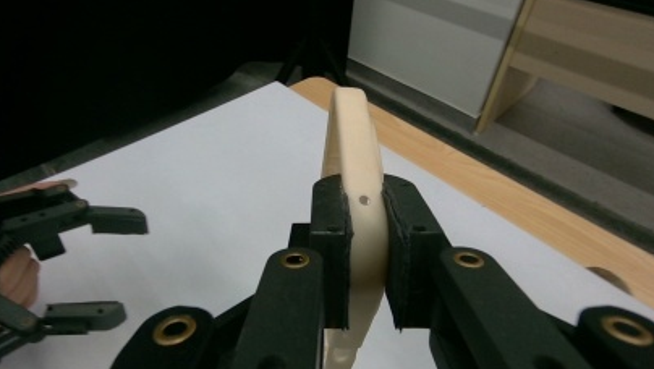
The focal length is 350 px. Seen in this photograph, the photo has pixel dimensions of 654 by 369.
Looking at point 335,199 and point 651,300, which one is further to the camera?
point 651,300

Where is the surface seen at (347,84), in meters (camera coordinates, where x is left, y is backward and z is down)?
(-0.093, -1.607, -0.457)

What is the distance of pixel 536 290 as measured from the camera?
1.148 feet

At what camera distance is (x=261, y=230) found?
0.397 meters

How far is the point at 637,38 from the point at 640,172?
2.119 feet

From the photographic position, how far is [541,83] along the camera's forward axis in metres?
1.875

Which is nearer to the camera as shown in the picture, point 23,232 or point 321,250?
point 321,250

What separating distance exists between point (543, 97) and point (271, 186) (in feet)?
6.032

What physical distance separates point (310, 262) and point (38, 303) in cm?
38.6

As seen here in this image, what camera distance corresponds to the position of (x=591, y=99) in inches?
69.79

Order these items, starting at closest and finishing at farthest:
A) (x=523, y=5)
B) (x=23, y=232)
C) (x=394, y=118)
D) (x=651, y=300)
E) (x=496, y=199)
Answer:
1. (x=23, y=232)
2. (x=651, y=300)
3. (x=496, y=199)
4. (x=394, y=118)
5. (x=523, y=5)

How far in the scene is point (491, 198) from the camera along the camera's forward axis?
0.465 meters

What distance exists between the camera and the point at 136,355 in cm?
5.1

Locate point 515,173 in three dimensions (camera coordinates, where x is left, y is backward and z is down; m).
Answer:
(-0.751, -1.386, -0.042)

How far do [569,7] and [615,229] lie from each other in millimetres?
764

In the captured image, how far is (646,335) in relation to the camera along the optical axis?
0.172ft

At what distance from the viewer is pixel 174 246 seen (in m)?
0.379

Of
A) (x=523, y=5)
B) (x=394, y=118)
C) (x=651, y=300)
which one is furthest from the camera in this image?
(x=523, y=5)

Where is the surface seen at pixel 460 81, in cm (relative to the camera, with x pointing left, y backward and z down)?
(-56.9, -148.5, -43.9)

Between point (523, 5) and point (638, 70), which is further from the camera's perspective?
point (523, 5)

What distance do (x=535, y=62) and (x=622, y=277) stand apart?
3.670 feet

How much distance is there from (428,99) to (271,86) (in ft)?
3.948

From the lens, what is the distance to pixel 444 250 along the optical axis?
72mm
